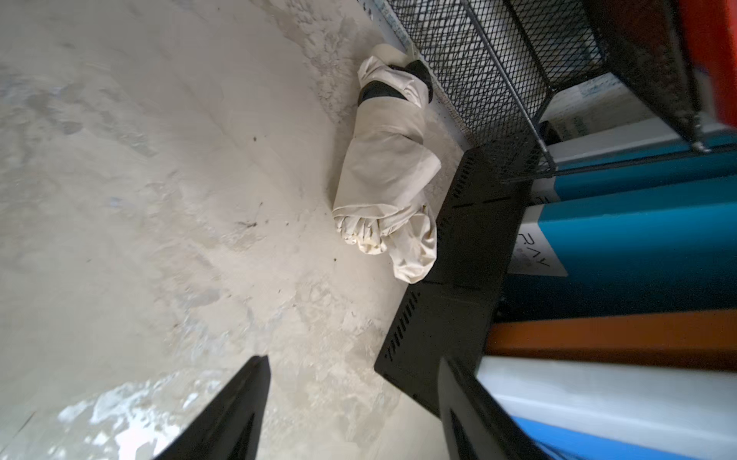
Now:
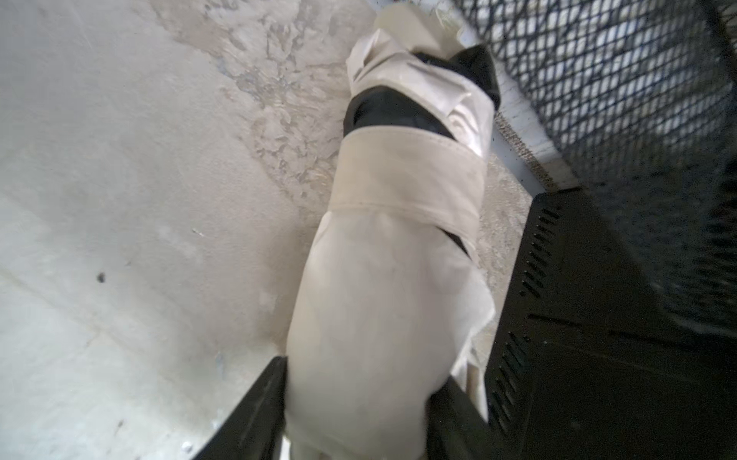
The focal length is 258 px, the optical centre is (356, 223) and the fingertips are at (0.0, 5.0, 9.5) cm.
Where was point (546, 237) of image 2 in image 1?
[467, 170]
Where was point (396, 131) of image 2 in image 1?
[381, 98]
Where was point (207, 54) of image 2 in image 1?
[298, 45]
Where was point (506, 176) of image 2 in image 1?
[448, 136]
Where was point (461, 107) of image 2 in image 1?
[409, 86]
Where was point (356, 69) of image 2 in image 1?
[363, 74]
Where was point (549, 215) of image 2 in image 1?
[470, 159]
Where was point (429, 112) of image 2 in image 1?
[395, 89]
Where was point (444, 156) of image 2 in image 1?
[402, 107]
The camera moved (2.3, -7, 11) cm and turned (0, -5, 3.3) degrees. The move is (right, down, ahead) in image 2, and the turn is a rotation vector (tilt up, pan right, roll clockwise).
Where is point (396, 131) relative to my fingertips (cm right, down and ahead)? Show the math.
In image 1: (381, 98)
Lens distortion: small, but non-square pixels can throw off triangulation
Depth by eye: about 8.1 cm
Right of the camera: about 1.3 cm
Down from the camera: about -2.7 cm
From the fingertips = (right, down, depth) - fingertips = (1.3, -2.7, 8.1) - (0.0, 5.0, 9.5) = (1.3, -7.7, -1.4) cm
Between the fingers? no
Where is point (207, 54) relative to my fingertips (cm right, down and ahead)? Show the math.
In image 1: (298, 45)
Lens distortion: small
Without the rotation = (298, 45) rotated by (0, 5, -3.3) degrees = (311, 51)
Parallax in x = 311 - 207 = 104 px
Pixels from centre = 311 - 356 = -45 px
Depth = (focal length * move right - pixels from centre * move ahead) / parallax = (258 * 2.3 - (-45) * 11) / 104 = (593.4 - (-495)) / 104 = 1088.4 / 104 = 10.5 cm
Right of the camera: about -6.0 cm
Down from the camera: about -6.5 cm
From the fingertips = (right, down, depth) - fingertips = (-6.0, -6.5, 10.5) - (0.0, 5.0, 9.5) = (-6.0, -11.5, 1.0) cm
Between the fingers? no
